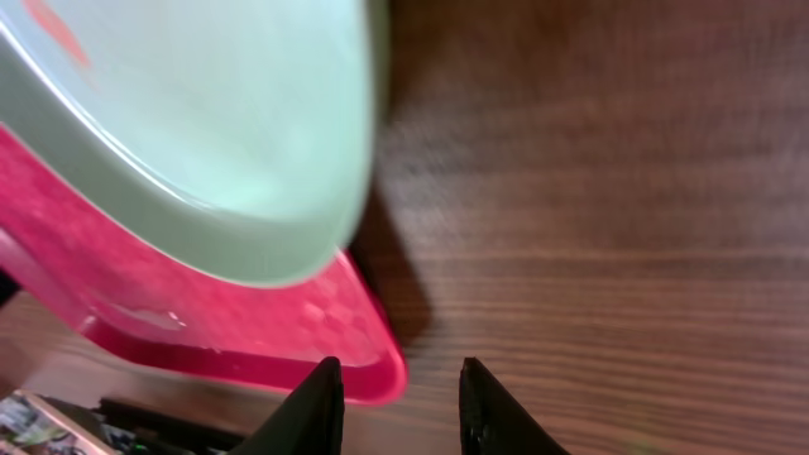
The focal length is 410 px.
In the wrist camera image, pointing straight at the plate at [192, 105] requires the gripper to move up.
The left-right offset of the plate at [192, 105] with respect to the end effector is 7.2 cm to the left.
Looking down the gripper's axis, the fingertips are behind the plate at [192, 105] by 7.2 cm.
